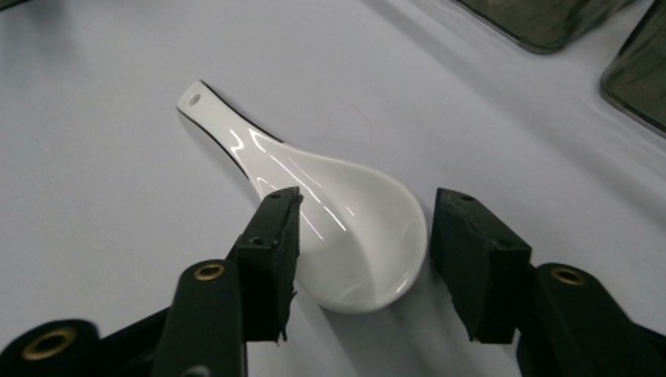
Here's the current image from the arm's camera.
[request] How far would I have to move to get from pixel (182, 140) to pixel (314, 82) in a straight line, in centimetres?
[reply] 6.4 cm
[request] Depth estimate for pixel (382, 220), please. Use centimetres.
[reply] 9.1 cm
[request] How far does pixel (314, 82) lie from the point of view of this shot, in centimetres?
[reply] 15.3 cm
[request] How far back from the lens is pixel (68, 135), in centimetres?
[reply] 16.5 cm
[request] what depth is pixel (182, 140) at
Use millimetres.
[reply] 151 mm
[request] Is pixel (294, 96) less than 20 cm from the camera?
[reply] yes
